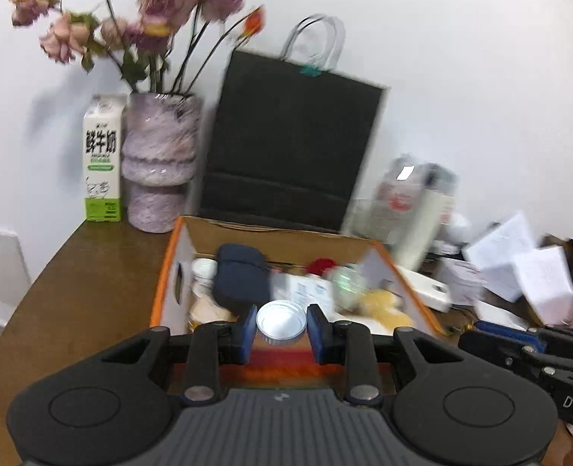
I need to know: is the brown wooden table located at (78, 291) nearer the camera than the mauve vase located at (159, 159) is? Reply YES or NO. YES
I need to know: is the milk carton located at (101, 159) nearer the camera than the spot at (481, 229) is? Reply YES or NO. YES
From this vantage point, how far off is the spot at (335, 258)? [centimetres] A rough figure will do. That's 50cm.
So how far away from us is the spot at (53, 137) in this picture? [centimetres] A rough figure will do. It's 45cm away.
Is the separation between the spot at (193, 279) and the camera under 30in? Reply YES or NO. YES
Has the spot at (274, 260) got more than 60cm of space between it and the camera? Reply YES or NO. NO
